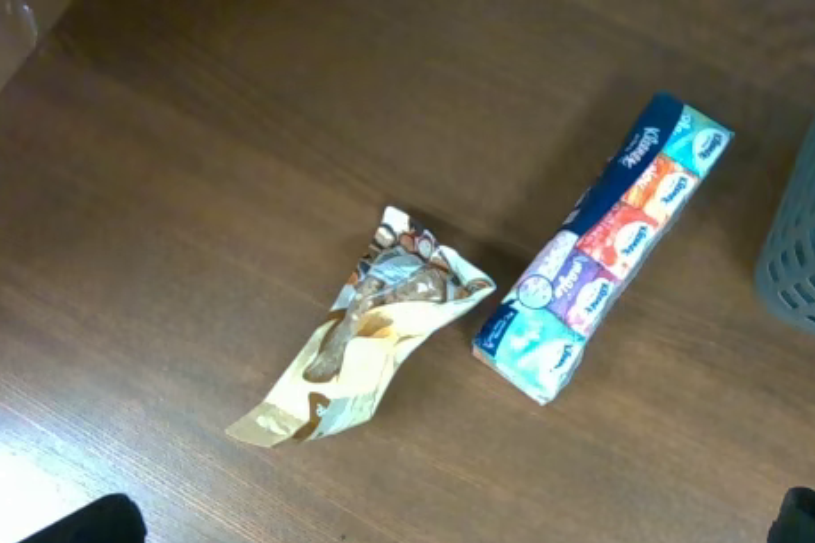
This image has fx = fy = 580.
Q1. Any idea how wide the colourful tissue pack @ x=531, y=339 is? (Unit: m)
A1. around 0.06 metres

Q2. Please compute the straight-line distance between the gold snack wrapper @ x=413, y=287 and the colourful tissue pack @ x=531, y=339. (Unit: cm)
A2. around 10 centimetres

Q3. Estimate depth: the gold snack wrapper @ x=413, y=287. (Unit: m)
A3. around 0.43 metres

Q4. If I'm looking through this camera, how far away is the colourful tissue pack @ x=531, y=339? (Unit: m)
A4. around 0.42 metres

